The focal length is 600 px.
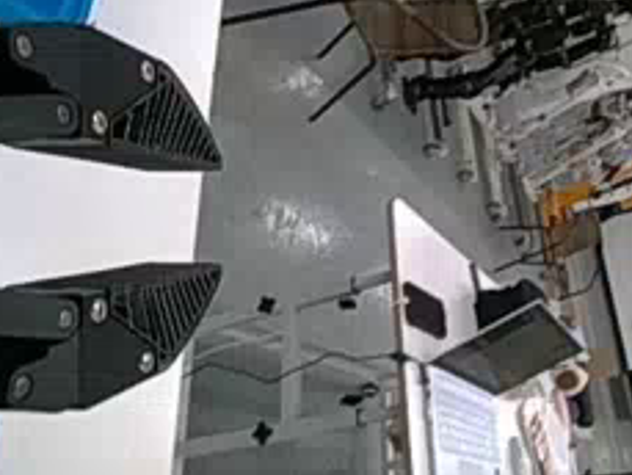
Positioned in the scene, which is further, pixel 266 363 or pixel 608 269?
pixel 608 269

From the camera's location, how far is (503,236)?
4.54 metres

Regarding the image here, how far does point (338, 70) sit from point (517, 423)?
1860 mm

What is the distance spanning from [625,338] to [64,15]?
7.81 metres

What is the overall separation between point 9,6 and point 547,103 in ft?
16.29

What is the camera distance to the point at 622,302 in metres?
7.01

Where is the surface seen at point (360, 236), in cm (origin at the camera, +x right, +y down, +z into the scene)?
(19.6, -0.8, 255.1)

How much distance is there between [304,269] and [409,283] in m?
1.09

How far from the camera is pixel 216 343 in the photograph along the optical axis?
1516mm

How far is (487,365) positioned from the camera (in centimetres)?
114.0

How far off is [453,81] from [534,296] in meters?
2.17

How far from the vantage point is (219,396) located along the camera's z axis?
5.387 feet

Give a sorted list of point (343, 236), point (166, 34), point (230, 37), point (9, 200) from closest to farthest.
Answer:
point (9, 200)
point (166, 34)
point (230, 37)
point (343, 236)

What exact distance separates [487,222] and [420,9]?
7.689 feet

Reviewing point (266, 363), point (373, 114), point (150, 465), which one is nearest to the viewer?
point (150, 465)

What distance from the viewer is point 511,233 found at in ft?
15.71

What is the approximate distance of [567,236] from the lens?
430.4cm

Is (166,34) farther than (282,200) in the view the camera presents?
No

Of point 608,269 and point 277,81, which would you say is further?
point 608,269

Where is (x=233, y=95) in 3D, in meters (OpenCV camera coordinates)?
(-0.267, -0.476, 2.044)

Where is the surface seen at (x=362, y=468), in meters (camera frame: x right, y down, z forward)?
(0.170, 0.796, 2.099)

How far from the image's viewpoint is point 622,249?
7.02 meters

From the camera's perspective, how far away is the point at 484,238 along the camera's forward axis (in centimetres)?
406.9
